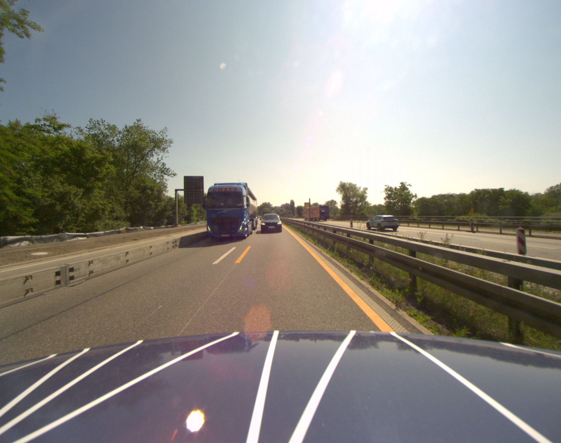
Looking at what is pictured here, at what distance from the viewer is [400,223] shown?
21.7 metres

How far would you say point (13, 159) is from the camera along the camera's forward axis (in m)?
11.2

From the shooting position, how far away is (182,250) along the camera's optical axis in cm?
1178

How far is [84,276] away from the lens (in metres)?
5.80

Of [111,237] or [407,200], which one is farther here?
[407,200]

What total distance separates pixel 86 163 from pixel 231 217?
12.8 metres

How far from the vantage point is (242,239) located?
49.3 feet

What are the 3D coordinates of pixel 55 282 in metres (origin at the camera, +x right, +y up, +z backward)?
(-5.16, -1.39, -5.12)

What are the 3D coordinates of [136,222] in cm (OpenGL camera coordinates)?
(-2040, -11, -3171)

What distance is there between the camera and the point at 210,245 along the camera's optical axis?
43.9ft

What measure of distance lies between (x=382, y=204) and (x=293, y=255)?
41912 mm

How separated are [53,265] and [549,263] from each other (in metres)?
18.9

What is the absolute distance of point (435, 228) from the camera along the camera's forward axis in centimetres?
2575

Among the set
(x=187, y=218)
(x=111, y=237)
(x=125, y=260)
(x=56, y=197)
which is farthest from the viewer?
(x=187, y=218)

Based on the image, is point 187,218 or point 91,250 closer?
point 91,250

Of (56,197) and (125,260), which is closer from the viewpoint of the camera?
(125,260)

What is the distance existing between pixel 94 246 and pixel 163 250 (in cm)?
618

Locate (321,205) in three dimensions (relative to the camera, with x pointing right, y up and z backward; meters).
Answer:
(10.46, 4.07, -58.48)

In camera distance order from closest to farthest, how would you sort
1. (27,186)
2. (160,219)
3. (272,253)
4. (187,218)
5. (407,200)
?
(272,253), (27,186), (160,219), (407,200), (187,218)

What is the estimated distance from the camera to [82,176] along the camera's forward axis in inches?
681

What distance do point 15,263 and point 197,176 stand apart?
27285mm

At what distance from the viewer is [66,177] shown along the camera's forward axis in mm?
18223

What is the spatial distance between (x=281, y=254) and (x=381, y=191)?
45286 millimetres
